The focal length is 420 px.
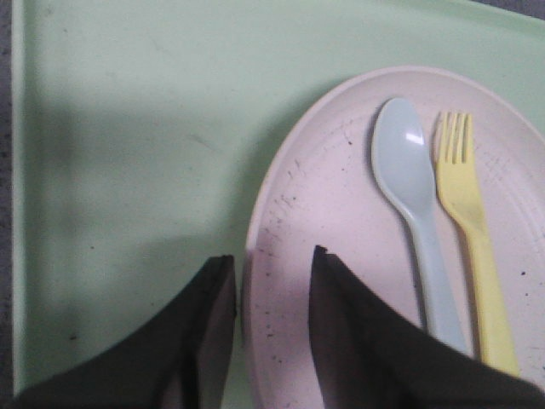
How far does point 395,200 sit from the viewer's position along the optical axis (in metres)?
0.185

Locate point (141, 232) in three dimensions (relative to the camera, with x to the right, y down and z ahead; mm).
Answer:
(-45, 16, 144)

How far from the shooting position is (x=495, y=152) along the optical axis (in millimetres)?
218

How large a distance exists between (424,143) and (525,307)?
0.334ft

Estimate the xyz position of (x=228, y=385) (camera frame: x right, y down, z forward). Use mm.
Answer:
(-15, 69, 145)

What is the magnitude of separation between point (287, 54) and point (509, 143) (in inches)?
4.86

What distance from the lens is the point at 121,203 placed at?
14.4 cm

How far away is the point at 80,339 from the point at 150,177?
0.056 metres

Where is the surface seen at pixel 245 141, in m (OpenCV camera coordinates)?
(-0.011, -0.018, 0.170)

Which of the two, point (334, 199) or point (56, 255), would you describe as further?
point (334, 199)

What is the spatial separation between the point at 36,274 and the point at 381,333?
10.2 centimetres

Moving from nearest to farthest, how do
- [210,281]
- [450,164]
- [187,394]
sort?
[187,394] < [210,281] < [450,164]

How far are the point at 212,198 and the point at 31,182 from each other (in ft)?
0.193

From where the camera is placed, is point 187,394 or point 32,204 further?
point 32,204

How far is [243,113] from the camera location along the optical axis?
172 mm

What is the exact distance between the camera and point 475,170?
21.8 centimetres

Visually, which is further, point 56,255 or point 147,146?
point 147,146

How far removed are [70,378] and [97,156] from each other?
0.314 ft

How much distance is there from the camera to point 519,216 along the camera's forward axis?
0.223 m

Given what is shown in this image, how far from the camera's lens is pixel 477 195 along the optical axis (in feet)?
0.678

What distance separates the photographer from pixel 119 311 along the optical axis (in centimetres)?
13.6

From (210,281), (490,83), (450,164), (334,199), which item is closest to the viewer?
(210,281)

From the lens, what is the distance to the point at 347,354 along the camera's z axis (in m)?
0.085
